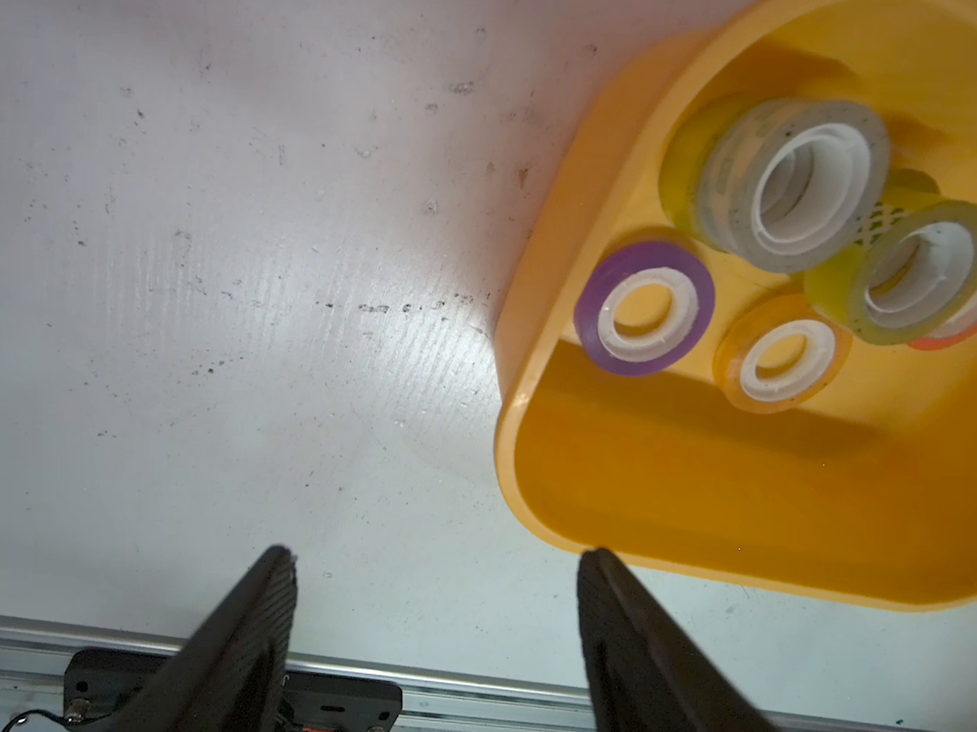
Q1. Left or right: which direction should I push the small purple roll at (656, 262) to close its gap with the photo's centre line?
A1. left

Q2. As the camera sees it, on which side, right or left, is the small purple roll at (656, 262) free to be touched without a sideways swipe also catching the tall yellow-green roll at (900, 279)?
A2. left

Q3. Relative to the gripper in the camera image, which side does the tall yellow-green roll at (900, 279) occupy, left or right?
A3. right

